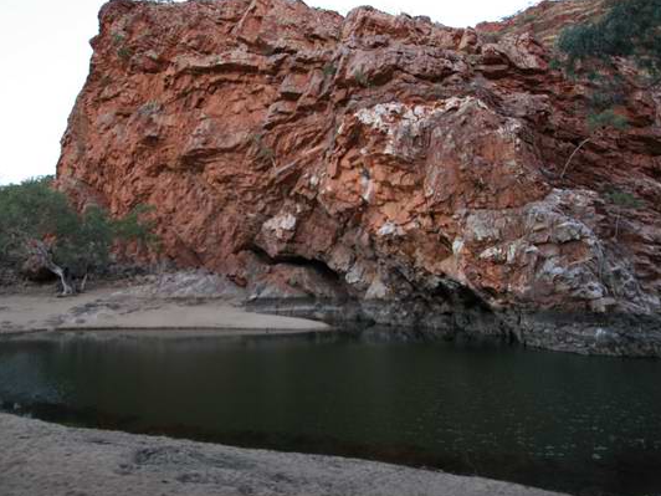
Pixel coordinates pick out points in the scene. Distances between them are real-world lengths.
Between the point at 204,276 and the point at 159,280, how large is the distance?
3046mm

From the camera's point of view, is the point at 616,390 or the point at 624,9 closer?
the point at 624,9

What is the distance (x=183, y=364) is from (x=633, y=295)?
19560 millimetres

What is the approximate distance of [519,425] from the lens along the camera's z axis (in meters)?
13.1

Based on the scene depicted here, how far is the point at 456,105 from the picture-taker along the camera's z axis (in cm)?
2832

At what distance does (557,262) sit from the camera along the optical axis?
24.5 meters

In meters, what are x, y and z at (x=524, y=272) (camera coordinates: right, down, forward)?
(8.90, 1.12, 24.98)

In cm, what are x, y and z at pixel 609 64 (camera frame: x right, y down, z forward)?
(583, -389, 1145)

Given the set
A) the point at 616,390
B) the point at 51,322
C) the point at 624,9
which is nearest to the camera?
the point at 624,9

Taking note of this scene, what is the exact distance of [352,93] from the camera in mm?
31616

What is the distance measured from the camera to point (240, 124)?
36095 mm

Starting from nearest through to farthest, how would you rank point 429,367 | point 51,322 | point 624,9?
point 624,9
point 429,367
point 51,322

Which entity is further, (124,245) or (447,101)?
(124,245)

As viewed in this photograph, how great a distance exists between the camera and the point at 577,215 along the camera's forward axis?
2551 centimetres

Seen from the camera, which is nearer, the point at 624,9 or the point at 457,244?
the point at 624,9

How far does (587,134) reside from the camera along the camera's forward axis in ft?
99.3

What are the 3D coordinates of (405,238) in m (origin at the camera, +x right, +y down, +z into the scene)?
(4.06, -0.57, 29.10)

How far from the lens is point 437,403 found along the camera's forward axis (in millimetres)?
14892

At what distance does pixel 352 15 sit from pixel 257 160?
1178 centimetres

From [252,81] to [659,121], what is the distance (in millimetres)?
25126

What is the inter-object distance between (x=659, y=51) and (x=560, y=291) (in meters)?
15.3

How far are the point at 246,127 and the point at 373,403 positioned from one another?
25.7m

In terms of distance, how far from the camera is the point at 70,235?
34810 millimetres
